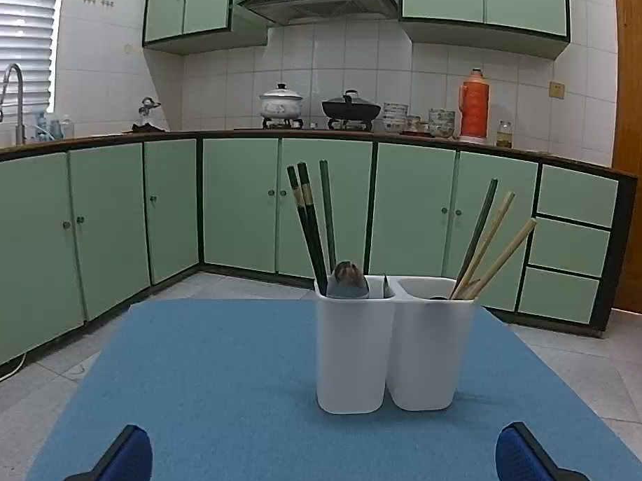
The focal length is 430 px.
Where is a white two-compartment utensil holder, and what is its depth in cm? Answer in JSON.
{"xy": [430, 328], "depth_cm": 38.3}
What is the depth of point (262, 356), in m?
0.51
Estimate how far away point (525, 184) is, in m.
1.63
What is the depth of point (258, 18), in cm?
208.2
